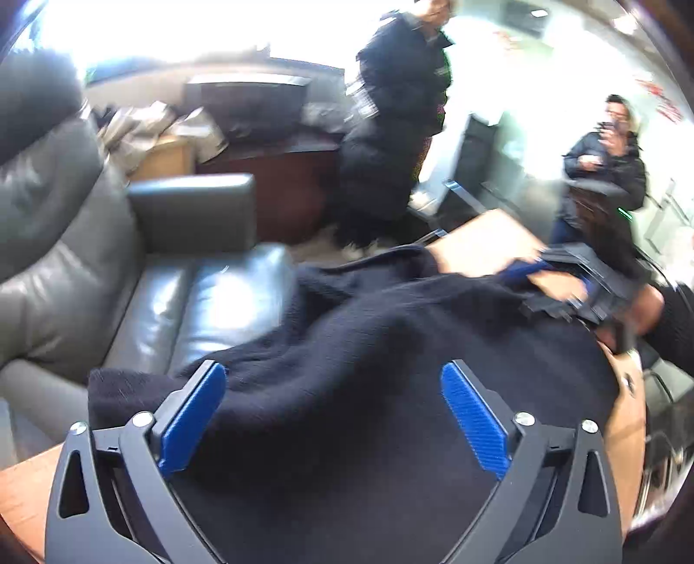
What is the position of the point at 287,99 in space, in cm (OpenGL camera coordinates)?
(-21.2, 80.5, -94.0)

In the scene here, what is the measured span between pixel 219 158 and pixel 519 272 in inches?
38.42

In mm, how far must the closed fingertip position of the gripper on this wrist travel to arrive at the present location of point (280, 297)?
533

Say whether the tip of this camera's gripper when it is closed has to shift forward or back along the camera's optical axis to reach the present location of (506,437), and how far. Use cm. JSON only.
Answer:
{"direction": "back", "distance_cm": 7.4}

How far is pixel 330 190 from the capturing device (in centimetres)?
132.8

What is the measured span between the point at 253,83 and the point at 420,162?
2.762ft

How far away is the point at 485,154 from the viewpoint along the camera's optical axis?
1.220 meters

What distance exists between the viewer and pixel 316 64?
119.3 centimetres

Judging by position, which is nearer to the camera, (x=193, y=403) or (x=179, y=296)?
(x=193, y=403)

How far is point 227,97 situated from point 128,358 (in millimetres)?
921

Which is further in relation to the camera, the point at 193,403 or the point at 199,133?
the point at 199,133

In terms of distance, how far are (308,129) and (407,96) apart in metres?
0.597

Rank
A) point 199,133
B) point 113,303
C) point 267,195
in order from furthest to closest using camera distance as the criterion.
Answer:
point 267,195 → point 199,133 → point 113,303

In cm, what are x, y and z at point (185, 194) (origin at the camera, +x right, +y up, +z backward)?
(-39.2, 23.5, -58.5)

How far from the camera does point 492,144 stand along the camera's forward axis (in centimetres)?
120.8

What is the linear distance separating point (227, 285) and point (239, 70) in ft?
3.736

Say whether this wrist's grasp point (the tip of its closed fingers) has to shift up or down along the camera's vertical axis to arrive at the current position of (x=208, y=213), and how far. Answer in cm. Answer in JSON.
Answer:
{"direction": "up", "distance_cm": 22.4}

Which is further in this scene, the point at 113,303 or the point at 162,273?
the point at 162,273

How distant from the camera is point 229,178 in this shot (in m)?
0.630

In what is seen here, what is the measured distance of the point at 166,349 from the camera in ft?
1.583

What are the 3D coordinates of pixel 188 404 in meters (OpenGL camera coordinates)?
(-0.050, -0.041, -0.074)

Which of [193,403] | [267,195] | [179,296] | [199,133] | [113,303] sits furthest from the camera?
[267,195]

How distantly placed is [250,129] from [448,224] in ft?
3.427

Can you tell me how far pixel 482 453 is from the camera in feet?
0.215

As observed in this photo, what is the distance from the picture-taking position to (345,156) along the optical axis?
1.150 m

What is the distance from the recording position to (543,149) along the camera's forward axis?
1.091 meters

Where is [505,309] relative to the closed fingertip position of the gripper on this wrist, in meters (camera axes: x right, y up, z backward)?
(0.155, 0.012, -0.080)
